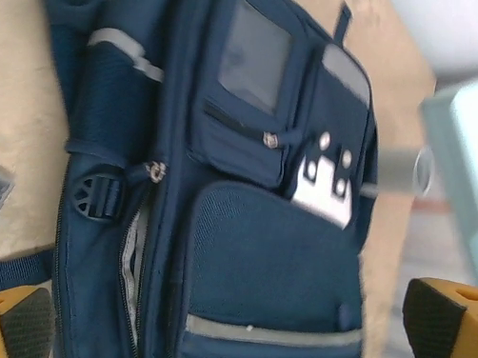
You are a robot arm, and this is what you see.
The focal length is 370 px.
**In a horizontally mirrored copy of this shot, the dark carry strap at 71,1 sits on which side of the zip at 268,139, right or left?**
right

**As the camera sees it, on which side, right or left, is the zip at 268,139 free to be touched without a sideways swipe also catching the dark carry strap at 71,1?**
right

